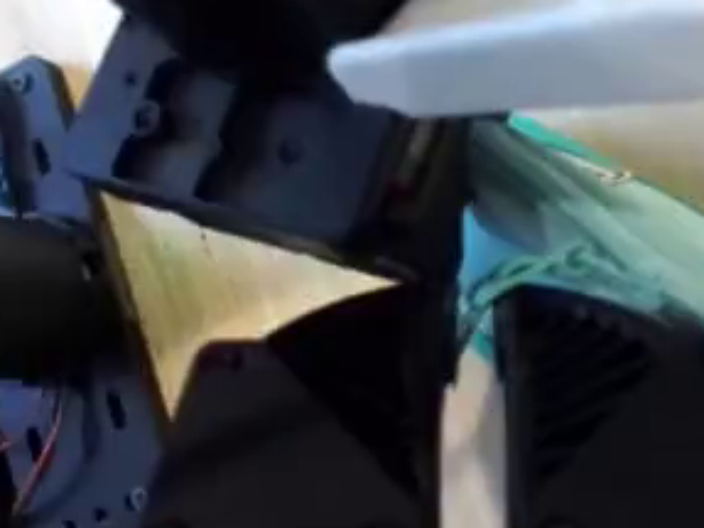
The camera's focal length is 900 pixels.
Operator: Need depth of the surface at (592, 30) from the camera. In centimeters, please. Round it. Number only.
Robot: 12
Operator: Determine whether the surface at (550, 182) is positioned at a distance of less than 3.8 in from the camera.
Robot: no
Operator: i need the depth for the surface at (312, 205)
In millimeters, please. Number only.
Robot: 175
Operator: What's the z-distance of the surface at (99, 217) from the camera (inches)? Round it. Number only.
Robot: 15
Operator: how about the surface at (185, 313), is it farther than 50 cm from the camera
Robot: no
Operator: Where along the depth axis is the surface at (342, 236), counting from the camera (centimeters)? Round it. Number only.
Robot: 17
